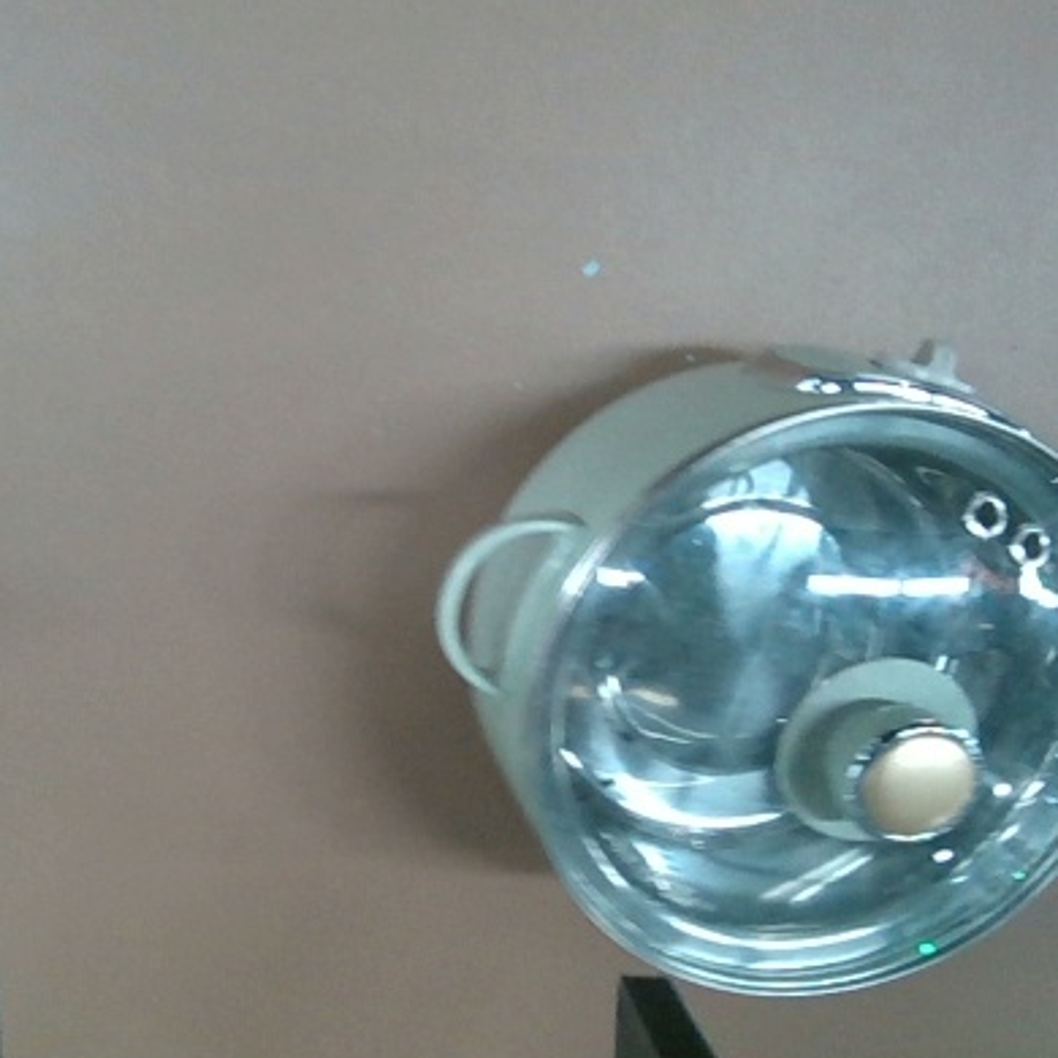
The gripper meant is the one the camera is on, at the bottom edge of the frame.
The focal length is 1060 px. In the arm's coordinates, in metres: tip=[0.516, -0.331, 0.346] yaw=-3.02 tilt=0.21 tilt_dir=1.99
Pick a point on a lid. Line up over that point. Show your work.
Lid: at (839, 687)
Spot straight below the gripper: (306, 555)
Gap right in the picture ~ 0.180 m
Gap up in the picture ~ -0.015 m
Picture right, in the arm's axes = (cos(yaw), sin(yaw)) = (cos(-3.02), sin(-3.02)) = (-0.993, -0.121)
Picture up, in the arm's axes = (-sin(yaw), cos(yaw)) = (0.121, -0.993)
Move = gap right * picture right + gap up * picture up = 0.180 * (-0.993, -0.121) + (-0.015) * (0.121, -0.993) = (-0.181, -0.007) m
New position = tip + move = (0.516, -0.331) + (-0.181, -0.007) = (0.335, -0.338) m
Distance to move = sqrt((-0.181)**2 + (-0.007)**2) = 0.181 m
Lined up before the move (within 0.02 m)? 0.181 >= 0.02, so no
